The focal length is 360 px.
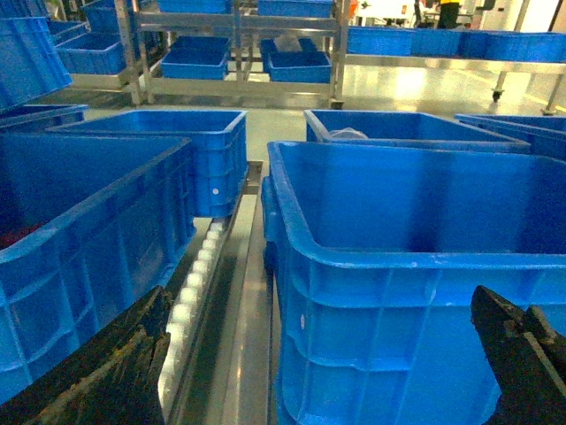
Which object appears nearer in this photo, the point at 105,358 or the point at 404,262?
the point at 105,358

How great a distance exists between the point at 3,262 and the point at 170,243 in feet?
0.97

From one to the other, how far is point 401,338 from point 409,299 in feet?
0.10

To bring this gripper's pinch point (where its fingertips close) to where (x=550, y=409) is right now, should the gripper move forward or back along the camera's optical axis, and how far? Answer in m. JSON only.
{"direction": "back", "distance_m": 0.026}

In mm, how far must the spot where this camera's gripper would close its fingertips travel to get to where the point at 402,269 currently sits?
108

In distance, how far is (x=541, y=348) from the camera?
0.256 feet

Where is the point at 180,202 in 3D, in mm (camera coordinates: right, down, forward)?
(-166, -27, 539)

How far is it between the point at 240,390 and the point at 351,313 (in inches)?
7.16

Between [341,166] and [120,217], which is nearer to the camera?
[120,217]

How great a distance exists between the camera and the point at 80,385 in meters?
0.07

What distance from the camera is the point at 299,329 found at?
0.741ft

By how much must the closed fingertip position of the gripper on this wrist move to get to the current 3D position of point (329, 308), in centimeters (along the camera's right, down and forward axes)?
(1.3, 2.8, 10.4)

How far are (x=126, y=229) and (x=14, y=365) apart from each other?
15.8 centimetres

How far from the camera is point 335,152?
0.50 m

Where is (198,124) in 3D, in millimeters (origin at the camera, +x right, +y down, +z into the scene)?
(-259, -268, 1002)

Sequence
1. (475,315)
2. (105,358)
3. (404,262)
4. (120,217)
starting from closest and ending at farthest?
(105,358) → (475,315) → (404,262) → (120,217)

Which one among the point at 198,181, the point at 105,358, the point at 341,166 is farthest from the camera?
the point at 198,181

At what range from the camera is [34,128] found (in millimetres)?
777

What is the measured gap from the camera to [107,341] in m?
0.08

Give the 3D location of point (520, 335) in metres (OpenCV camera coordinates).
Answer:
(0.052, 0.026, 0.081)

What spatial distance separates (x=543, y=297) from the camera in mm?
212

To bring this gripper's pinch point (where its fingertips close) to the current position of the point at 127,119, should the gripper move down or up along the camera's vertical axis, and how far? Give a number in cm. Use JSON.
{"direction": "up", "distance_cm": 28.6}

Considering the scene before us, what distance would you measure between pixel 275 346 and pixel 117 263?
17.9 centimetres

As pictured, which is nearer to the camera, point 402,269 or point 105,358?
point 105,358

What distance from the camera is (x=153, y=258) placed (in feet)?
1.46

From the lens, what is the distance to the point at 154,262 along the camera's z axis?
1.460 feet

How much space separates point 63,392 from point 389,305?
0.17 m
